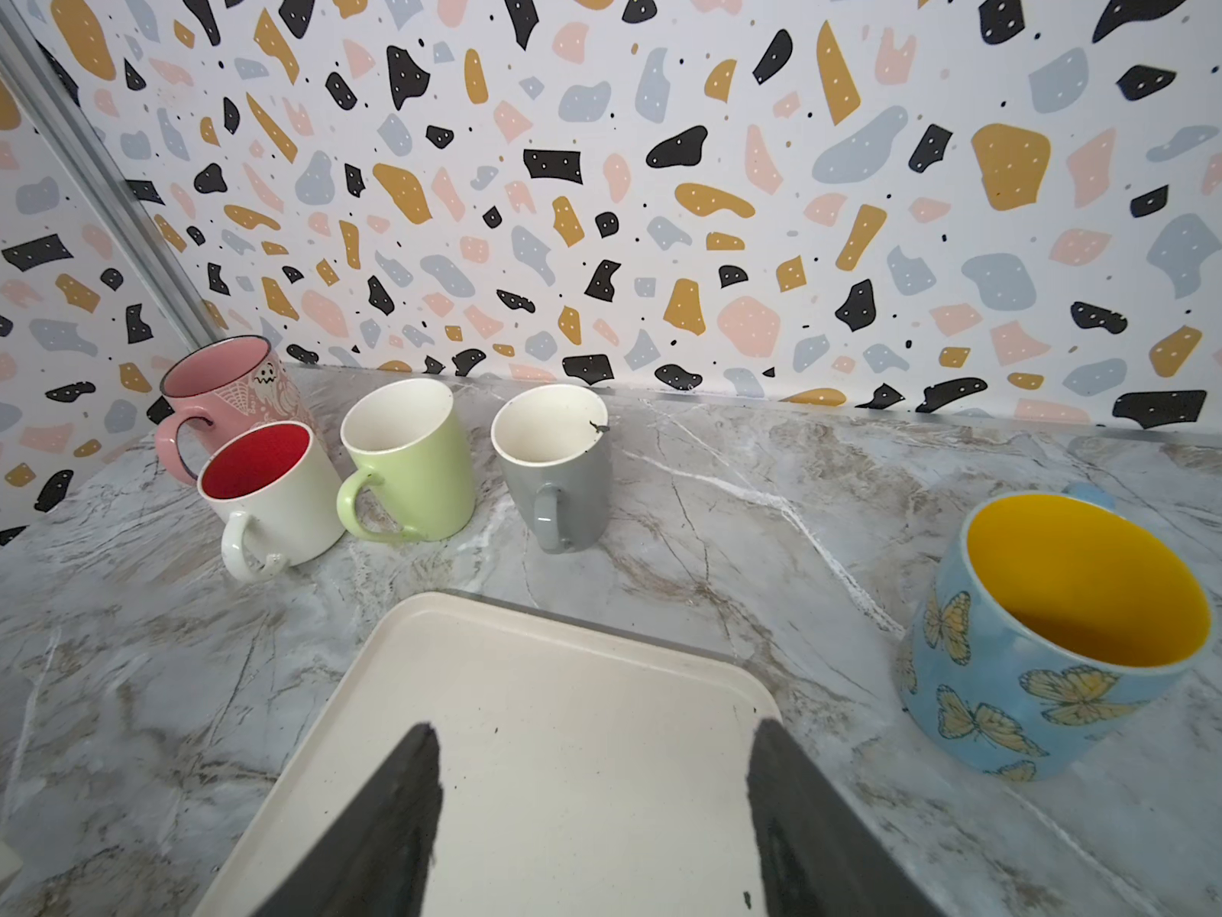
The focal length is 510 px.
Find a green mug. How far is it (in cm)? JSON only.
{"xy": [410, 463], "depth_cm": 35.8}
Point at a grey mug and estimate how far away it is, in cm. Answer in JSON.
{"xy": [547, 431], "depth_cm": 38.6}
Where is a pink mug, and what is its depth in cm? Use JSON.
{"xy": [232, 390], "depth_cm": 40.9}
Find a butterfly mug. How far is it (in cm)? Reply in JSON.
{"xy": [1061, 625], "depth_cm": 26.3}
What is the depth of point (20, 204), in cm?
52.3
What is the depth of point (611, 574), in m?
0.380
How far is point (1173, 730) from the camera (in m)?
0.269
